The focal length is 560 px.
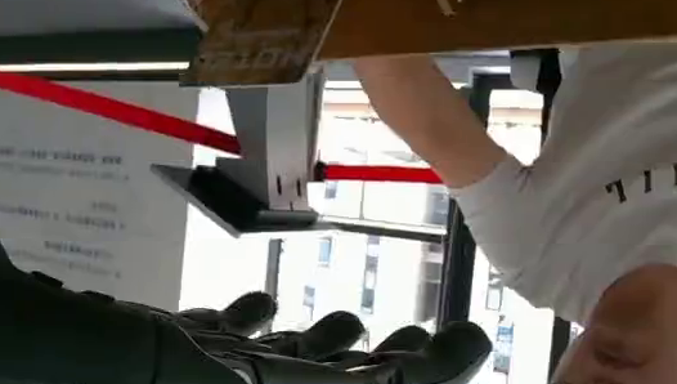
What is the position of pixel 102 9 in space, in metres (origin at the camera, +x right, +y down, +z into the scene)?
(-1.370, -1.055, 3.217)

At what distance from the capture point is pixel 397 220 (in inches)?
160.00

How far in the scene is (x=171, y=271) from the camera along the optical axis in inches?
131.93

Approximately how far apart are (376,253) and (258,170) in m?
2.80

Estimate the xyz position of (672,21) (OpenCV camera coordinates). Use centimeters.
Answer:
(9.6, -4.9, 16.0)

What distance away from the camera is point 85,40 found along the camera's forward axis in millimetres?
3755

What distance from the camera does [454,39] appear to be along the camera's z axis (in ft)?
0.63

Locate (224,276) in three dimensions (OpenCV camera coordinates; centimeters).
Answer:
(-77.4, 57.3, 376.6)

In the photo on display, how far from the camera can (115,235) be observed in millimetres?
3540

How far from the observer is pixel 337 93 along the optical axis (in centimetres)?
425.7

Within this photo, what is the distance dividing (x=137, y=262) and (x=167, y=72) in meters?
1.20

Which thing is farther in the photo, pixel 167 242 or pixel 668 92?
pixel 167 242

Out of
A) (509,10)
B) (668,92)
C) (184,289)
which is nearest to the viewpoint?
(509,10)

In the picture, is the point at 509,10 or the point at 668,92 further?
the point at 668,92

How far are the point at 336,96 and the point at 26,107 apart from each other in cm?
224.1

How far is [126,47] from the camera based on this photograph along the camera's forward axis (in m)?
3.62

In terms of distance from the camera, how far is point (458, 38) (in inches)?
7.53

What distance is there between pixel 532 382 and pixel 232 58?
3.77 meters

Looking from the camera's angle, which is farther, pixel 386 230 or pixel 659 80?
pixel 386 230

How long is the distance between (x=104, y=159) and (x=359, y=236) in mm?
1852

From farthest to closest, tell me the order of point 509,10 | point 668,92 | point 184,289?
point 184,289
point 668,92
point 509,10

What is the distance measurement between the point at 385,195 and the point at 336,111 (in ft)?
2.63

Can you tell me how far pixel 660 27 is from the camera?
161 millimetres
